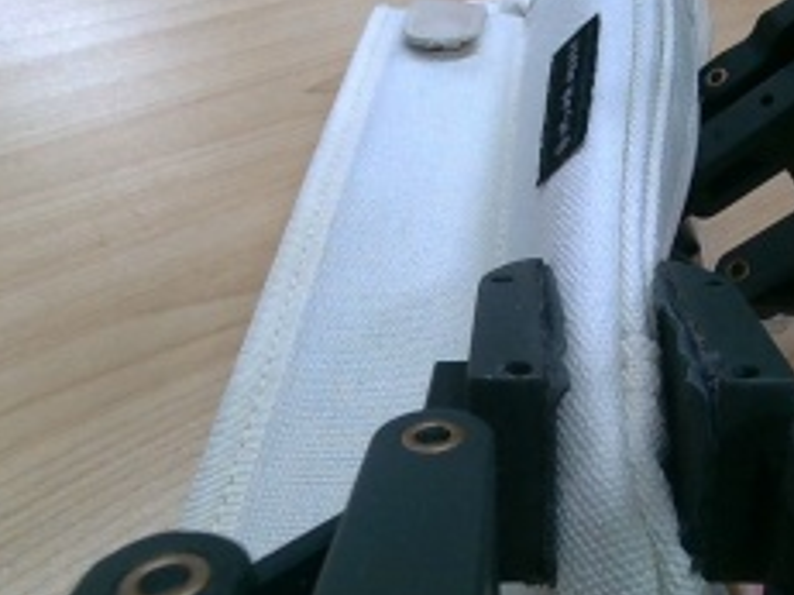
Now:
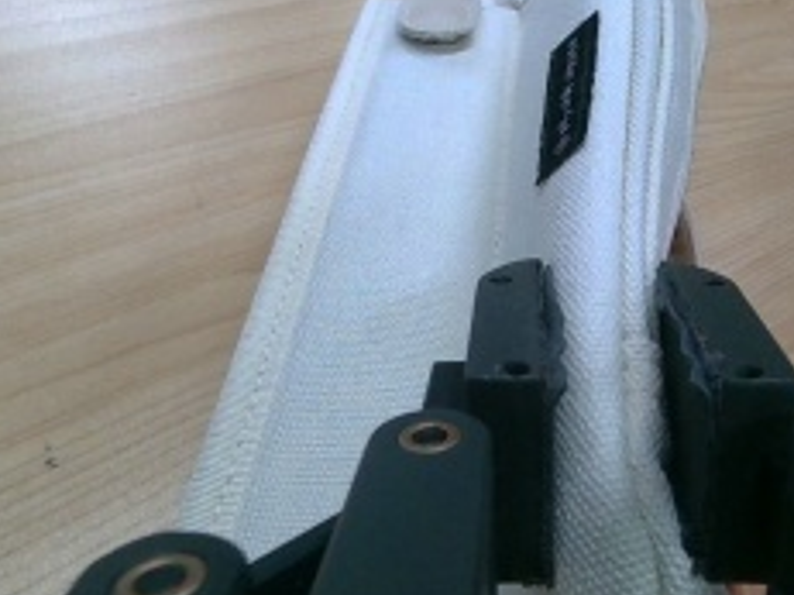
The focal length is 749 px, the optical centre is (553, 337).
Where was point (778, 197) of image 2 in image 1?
hidden
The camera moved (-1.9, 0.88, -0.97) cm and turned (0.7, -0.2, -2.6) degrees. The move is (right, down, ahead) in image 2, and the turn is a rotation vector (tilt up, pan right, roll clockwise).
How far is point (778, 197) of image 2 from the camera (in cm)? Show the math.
Match in image 1: hidden, so can't triangulate
Depth: about 27.8 cm
